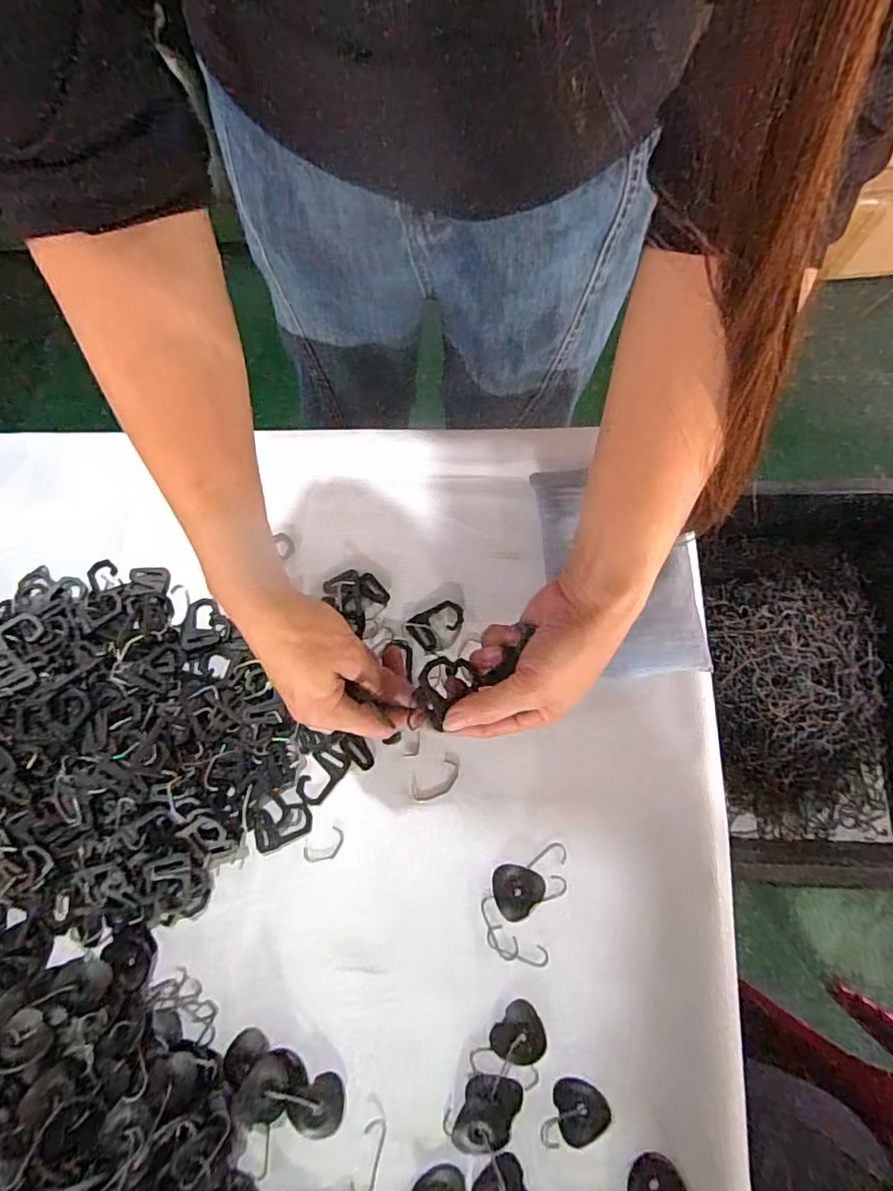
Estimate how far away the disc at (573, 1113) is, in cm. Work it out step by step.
Edge pixels: (575, 1076), (575, 1150)
Actual span ≈ 4.7 cm
Span in the image = 1150 - 1076 = 74 px
Focal length ≈ 580 px
Distance from the camera = focal length * actual span / span in the image = 580 * 4.7 / 74 = 36.8 cm
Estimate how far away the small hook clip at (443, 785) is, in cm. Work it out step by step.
Edge pixels: (412, 798), (459, 764)
Actual span ≈ 4.3 cm
Span in the image = sqrt((459 - 412)^2 + (798 - 764)^2) = 58 px
Distance from the camera = focal length * actual span / span in the image = 580 * 4.3 / 58 = 43.0 cm
